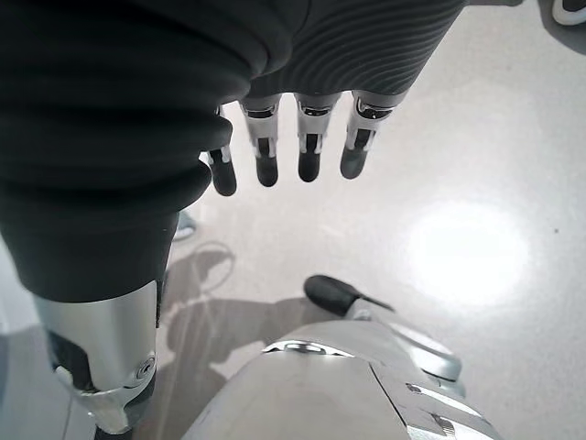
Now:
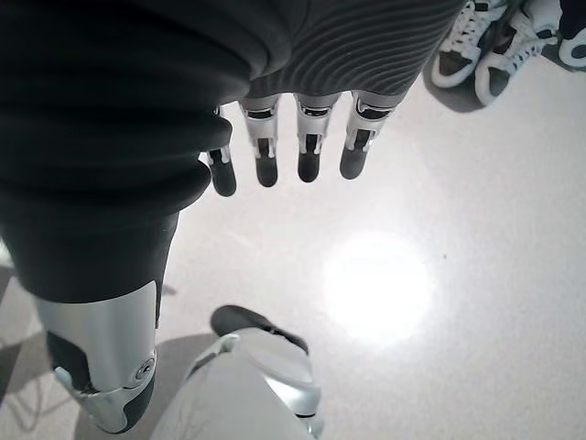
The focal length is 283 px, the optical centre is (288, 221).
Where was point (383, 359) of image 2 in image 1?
[474, 333]
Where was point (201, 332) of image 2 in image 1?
[298, 296]
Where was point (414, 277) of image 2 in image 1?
[516, 252]
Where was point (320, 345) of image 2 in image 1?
[407, 314]
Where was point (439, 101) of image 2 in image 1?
[563, 43]
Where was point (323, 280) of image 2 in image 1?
[411, 254]
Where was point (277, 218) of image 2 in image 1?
[363, 193]
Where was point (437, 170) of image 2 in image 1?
[554, 130]
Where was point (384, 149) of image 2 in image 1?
[483, 109]
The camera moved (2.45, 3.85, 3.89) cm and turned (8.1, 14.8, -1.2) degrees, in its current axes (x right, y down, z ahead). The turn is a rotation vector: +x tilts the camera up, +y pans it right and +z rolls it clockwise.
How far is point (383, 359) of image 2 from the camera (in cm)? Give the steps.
In image 1: (474, 333)
Lens distortion: small
Corrected for the turn = (474, 333) rotated by (-8.1, -14.8, 1.2) degrees = (388, 368)
Parallax in y = 368 - 359 = 9 px, too small to triangulate
Estimated depth ≈ 58.0 cm
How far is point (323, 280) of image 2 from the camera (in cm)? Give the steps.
In image 1: (411, 254)
Lens distortion: small
Corrected for the turn = (411, 254) rotated by (-8.1, -14.8, 1.2) degrees = (332, 293)
Parallax in y = 293 - 280 = 13 px
Pixels from centre = 293 - 221 = 72 px
Depth = (focal length × move down - pixels from centre × move ahead) / parallax = (283 × 3.85 - 72 × 3.89) / 13 = (1089.55 - 280.08) / 13 = 809.47 / 13 = 62.3 cm
